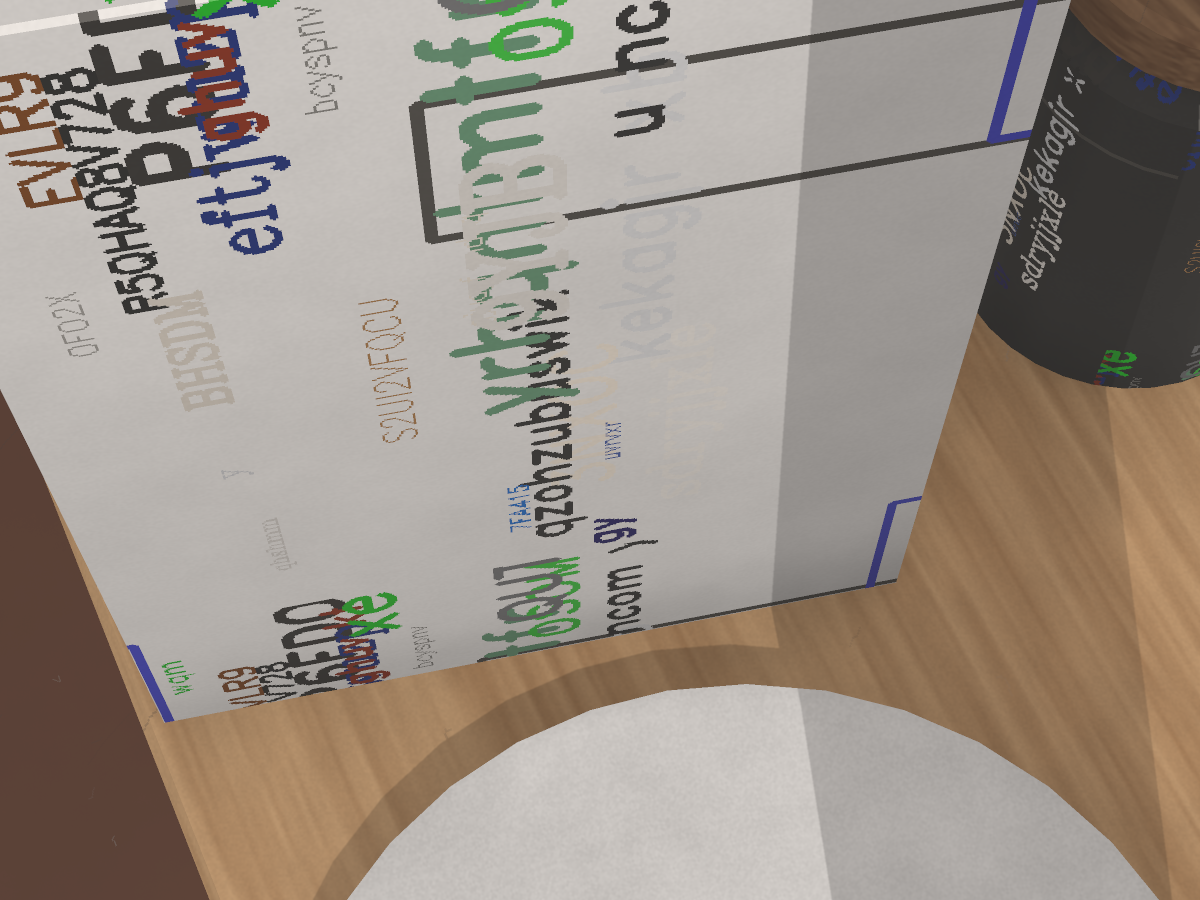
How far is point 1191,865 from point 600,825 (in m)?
0.116

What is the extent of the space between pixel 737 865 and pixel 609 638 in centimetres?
5.5

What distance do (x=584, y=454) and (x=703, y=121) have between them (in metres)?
0.096

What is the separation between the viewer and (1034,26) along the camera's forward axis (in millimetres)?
308

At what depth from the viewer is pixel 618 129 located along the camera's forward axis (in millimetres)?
310

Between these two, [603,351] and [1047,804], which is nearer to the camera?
[603,351]

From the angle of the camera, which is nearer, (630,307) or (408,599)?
(630,307)

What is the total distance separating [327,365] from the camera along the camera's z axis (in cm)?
35.1

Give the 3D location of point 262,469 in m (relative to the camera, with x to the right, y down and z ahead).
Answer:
(-0.054, 0.003, 0.377)

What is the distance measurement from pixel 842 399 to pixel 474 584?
3.24 inches

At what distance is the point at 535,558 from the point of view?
16.97 inches

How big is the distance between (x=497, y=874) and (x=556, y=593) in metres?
0.054

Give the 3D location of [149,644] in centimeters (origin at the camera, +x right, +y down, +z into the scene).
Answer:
(-8.3, 3.6, 43.0)

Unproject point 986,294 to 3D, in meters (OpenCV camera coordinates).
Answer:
(0.082, -0.033, 0.493)

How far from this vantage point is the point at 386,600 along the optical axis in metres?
0.434

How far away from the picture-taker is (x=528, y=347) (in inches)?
14.11

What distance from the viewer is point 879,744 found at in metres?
0.446

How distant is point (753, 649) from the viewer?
47.4cm

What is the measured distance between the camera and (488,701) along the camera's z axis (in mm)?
469

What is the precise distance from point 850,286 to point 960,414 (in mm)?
142

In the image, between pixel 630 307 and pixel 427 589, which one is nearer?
pixel 630 307
